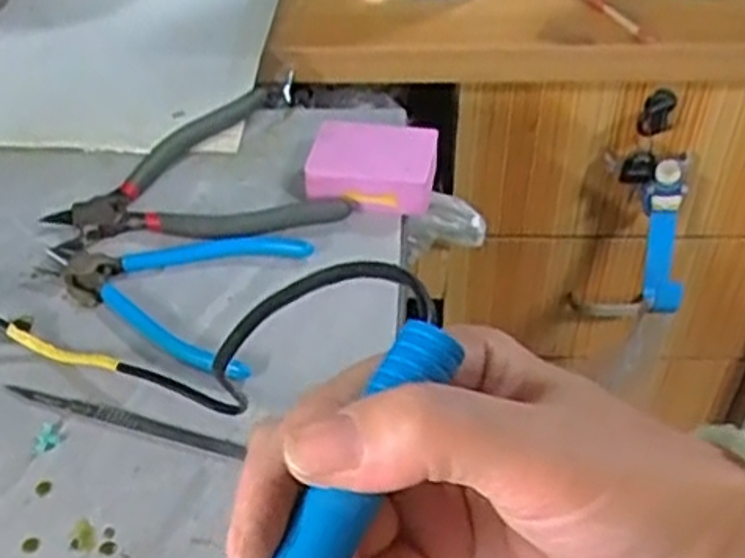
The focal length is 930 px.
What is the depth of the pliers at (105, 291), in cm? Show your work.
Edges: (52, 258), (314, 246)
Physical size across the view ≈ 14.7 cm
Apparent size = √((314 − 52)² + (258 − 246)²) = 262 px
Distance = focal length × physical size / apparent size = 930 × 14.7 / 262 = 52.2 cm
